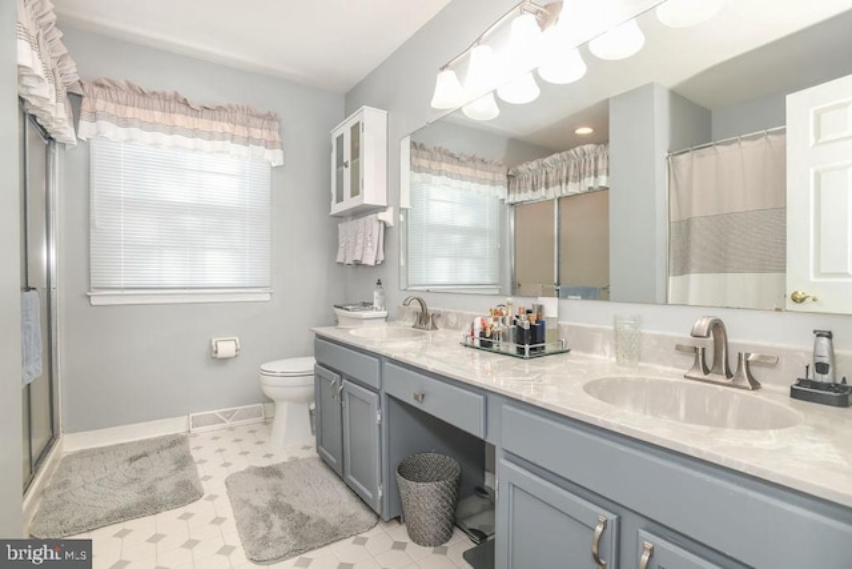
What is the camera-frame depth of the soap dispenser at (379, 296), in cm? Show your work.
Edge pixels: (378, 278), (379, 310)
Actual span across the view ≈ 21.3 cm
Apparent span = √((379 − 378)² + (310 − 278)²) = 32 px
Focal length ≈ 430 px
Distance from the camera = focal length × actual span / apparent span = 430 × 21.3 / 32 = 286.2 cm
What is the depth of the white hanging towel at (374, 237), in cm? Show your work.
Edge pixels: (375, 215), (372, 265)
Actual span across the view ≈ 33.5 cm
Apparent span = √((375 − 372)² + (265 − 215)²) = 50 px
Distance from the camera = focal length × actual span / apparent span = 430 × 33.5 / 50 = 288.1 cm
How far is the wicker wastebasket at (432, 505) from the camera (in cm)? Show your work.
Edge pixels: (428, 452), (428, 547)
Actual span across the view ≈ 37.2 cm
Apparent span = 547 − 452 = 95 px
Distance from the camera = focal length × actual span / apparent span = 430 × 37.2 / 95 = 168.4 cm
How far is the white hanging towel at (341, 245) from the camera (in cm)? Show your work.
Edge pixels: (342, 222), (340, 263)
Actual span across the view ≈ 31.4 cm
Apparent span = √((342 − 340)² + (263 − 222)²) = 41 px
Distance from the camera = focal length × actual span / apparent span = 430 × 31.4 / 41 = 329.3 cm
